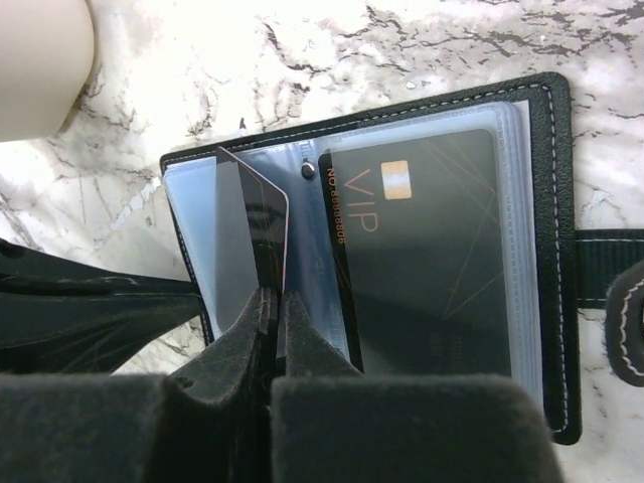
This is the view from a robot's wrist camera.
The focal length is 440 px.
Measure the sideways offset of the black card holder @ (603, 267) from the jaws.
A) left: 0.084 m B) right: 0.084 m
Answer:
B
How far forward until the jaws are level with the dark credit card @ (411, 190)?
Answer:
0.015 m.
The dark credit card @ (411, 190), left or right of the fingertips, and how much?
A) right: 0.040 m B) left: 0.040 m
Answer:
A
